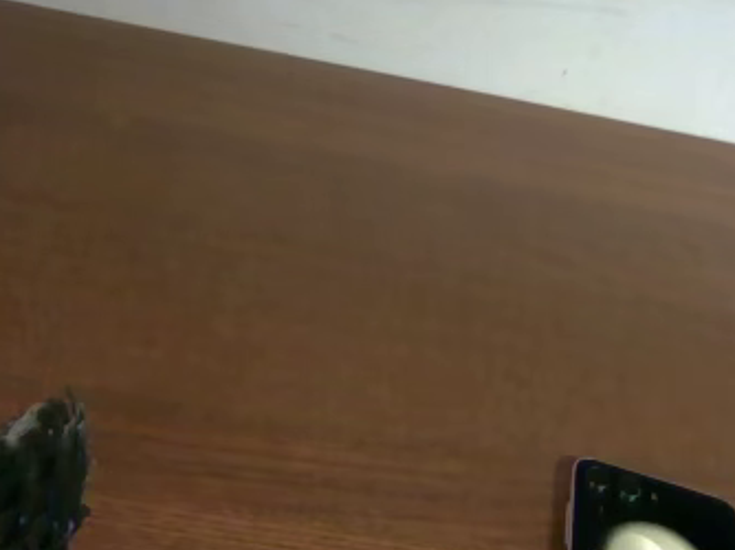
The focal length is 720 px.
The sideways correction needed to align the end effector with the phone is 4 in right.
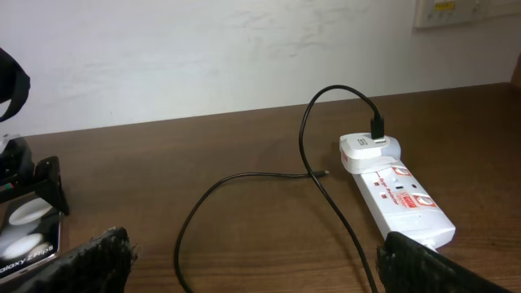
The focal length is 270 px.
The sideways correction needed to align the end effector with the phone is 12 in left.
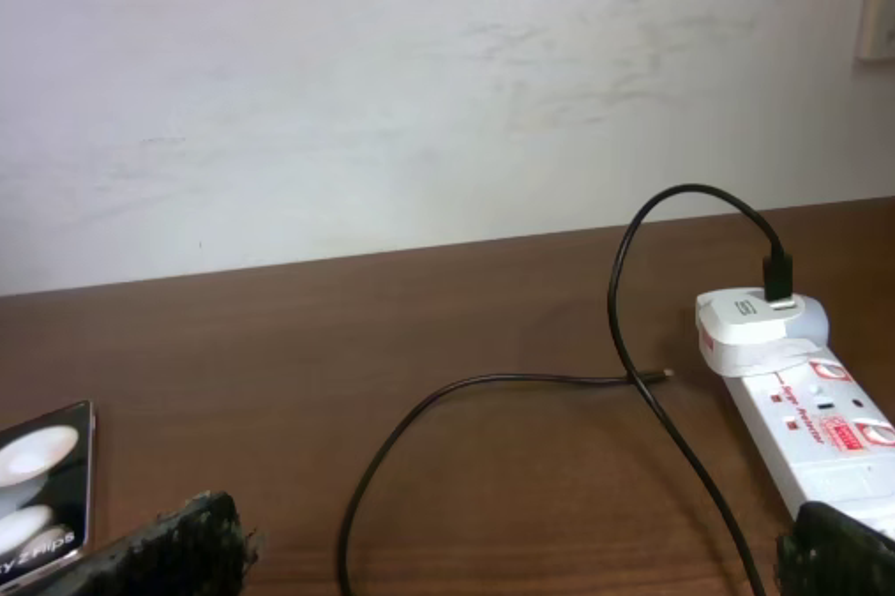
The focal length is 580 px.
The sideways correction needed to align the end effector with the phone is 12 in left.
